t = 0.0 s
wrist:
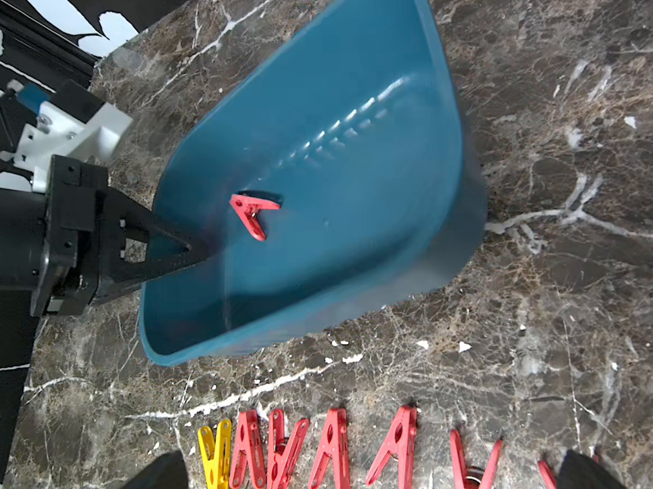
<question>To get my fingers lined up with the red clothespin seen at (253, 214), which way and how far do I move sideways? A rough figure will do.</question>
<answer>left by 10 centimeters</answer>
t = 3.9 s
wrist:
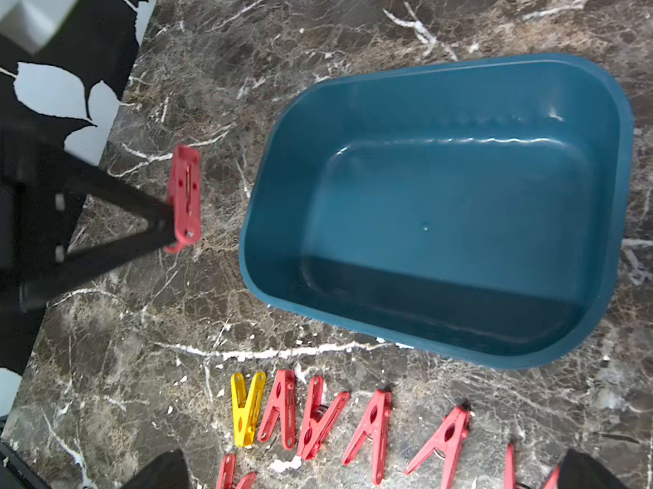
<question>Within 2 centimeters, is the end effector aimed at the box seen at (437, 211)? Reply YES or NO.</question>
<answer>NO</answer>
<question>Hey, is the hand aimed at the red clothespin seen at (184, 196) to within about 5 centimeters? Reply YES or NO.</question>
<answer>NO</answer>
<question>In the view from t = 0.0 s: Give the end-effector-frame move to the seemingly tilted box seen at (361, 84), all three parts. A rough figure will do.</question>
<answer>left by 1 centimeter, up by 7 centimeters, forward by 21 centimeters</answer>
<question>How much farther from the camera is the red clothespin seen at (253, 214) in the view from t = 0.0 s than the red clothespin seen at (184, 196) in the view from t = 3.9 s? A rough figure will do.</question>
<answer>11 centimeters</answer>
